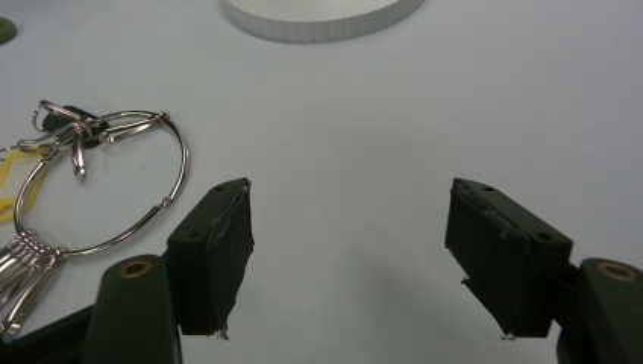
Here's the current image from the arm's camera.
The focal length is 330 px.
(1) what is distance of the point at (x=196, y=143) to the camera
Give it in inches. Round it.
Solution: Approximately 7 inches
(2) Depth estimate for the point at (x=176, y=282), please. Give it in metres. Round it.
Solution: Approximately 0.07 metres
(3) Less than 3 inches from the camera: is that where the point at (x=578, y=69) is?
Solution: Nope
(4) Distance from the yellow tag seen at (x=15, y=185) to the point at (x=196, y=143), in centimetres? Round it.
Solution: Approximately 10 centimetres
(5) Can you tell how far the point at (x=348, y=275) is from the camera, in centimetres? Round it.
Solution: Approximately 14 centimetres
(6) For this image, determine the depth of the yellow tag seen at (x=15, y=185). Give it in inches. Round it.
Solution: Approximately 7 inches
